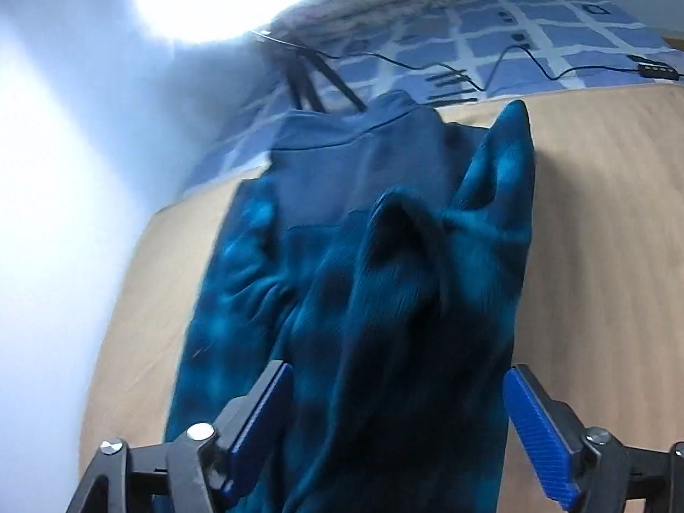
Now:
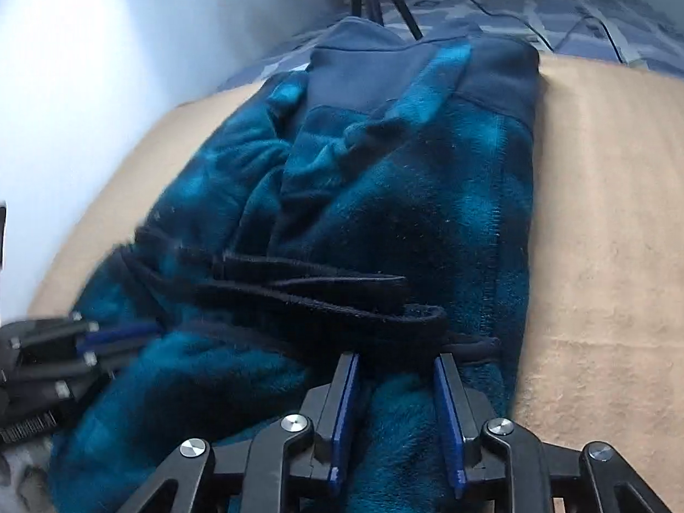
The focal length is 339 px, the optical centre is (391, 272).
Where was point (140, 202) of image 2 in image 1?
[159, 321]
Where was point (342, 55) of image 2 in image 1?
[296, 155]
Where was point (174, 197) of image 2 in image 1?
[203, 336]
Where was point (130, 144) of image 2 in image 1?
[125, 258]
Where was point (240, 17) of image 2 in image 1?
[188, 105]
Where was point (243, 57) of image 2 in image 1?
[200, 139]
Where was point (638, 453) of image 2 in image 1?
hidden
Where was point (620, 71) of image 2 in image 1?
[547, 101]
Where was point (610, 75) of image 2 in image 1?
[538, 111]
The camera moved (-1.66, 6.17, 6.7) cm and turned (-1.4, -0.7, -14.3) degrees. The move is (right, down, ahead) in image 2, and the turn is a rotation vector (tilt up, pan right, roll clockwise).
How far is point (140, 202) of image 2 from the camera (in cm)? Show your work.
Same point in image 1: (159, 321)
Lens distortion: too large to triangulate
Depth ≈ 31.0 cm
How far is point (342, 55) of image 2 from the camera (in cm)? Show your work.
Same point in image 1: (296, 155)
Lens distortion: too large to triangulate
Depth ≈ 30.5 cm
